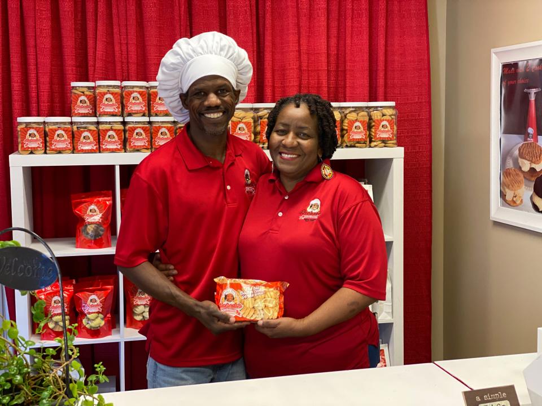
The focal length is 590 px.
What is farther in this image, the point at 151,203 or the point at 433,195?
the point at 433,195

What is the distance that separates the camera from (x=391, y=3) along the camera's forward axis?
3.00 metres

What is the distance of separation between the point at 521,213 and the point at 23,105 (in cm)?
224

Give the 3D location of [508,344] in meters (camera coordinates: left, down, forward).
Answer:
(-1.08, 0.64, 2.69)

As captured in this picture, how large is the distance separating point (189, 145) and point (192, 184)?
129 mm

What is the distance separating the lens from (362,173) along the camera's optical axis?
10.0 feet

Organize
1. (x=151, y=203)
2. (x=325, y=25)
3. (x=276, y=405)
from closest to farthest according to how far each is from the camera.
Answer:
(x=276, y=405)
(x=151, y=203)
(x=325, y=25)

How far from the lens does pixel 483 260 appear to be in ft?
9.47

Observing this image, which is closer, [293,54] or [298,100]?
[298,100]

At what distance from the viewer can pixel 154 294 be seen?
5.64 feet

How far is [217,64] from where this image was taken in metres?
1.74

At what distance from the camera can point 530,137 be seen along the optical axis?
242cm

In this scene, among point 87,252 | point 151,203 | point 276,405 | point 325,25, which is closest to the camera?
point 276,405

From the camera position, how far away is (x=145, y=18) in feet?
9.02

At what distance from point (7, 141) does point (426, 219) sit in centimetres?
210

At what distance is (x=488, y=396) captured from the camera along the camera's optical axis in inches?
48.9

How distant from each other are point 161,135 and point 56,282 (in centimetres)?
79

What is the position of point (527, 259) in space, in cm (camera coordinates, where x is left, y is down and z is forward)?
(-109, 24, 253)

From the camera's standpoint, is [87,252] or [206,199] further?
[87,252]

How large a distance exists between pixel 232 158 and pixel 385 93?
57.1 inches

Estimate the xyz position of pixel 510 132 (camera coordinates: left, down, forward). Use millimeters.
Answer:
(-1037, -304, 2555)

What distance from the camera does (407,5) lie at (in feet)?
9.84

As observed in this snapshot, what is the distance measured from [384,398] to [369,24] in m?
2.12
